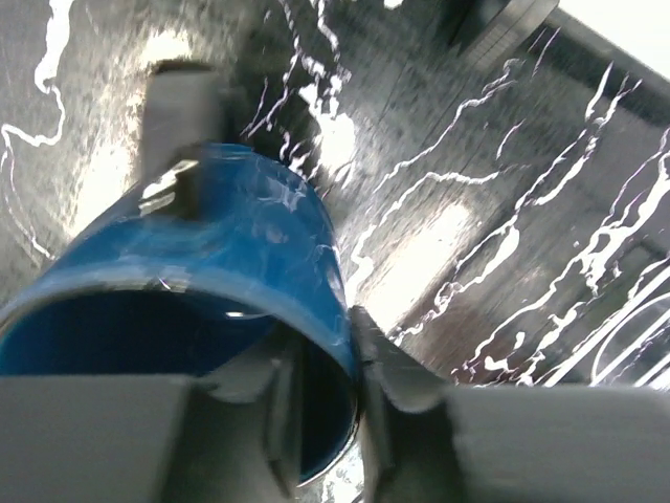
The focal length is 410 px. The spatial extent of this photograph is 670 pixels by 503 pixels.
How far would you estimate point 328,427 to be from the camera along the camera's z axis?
0.124 metres

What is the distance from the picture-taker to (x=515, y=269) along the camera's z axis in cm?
20.7

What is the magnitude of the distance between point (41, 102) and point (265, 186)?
8.4 centimetres

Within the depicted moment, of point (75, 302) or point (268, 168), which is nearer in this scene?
point (75, 302)

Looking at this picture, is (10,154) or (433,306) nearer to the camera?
(10,154)

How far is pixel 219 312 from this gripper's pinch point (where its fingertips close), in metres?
0.056

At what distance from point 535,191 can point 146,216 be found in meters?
0.164

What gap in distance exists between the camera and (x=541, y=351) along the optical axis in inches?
9.50

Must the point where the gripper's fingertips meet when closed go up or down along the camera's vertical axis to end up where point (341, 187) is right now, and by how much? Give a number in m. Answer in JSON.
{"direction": "up", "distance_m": 0.048}

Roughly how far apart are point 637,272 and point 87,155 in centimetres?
27.1

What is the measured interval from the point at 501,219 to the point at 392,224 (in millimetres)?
53

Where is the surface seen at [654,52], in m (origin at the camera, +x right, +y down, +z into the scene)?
(0.102, -0.065, 0.130)

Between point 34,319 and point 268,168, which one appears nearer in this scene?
point 34,319

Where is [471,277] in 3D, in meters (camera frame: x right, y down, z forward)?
(0.068, 0.011, 0.205)

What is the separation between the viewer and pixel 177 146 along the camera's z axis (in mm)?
151

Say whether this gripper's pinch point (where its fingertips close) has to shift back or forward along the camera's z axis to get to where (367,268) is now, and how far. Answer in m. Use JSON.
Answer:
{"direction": "forward", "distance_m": 0.044}

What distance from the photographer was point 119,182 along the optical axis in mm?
156

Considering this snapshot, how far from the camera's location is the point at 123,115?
14.5cm

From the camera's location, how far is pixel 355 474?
274 millimetres

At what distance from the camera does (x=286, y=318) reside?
0.091m

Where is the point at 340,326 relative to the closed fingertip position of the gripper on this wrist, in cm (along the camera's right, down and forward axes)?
(0.3, -0.1, -4.3)

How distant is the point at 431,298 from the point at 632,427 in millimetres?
179

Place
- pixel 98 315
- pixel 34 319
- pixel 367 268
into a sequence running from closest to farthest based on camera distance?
pixel 34 319, pixel 98 315, pixel 367 268

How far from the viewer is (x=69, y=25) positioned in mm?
130

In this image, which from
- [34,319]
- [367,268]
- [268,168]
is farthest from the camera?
[367,268]

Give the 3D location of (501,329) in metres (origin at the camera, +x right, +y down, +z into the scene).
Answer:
(0.092, 0.041, 0.227)

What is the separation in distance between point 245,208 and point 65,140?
0.084m
